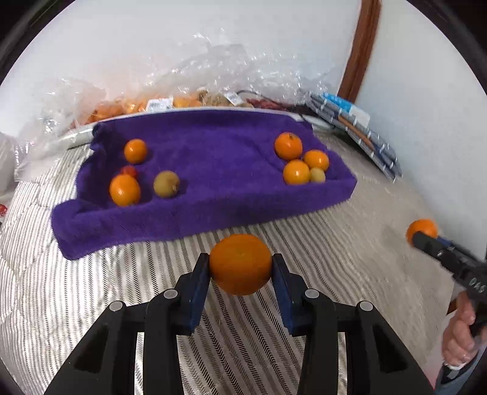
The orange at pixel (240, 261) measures 4 cm across.
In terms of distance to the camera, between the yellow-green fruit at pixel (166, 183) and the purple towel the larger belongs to the purple towel.
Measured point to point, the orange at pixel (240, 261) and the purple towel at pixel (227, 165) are 16 cm apart.
